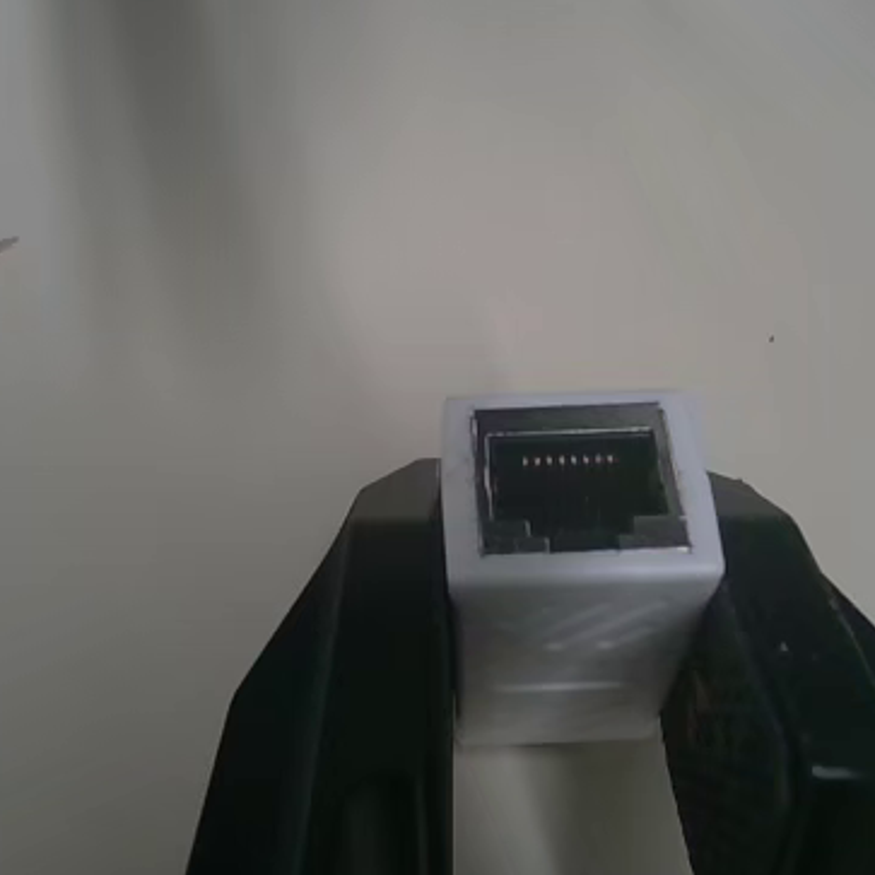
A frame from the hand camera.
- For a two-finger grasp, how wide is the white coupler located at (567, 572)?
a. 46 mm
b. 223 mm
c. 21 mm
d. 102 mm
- c. 21 mm
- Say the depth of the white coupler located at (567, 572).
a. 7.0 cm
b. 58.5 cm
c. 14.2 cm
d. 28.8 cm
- a. 7.0 cm
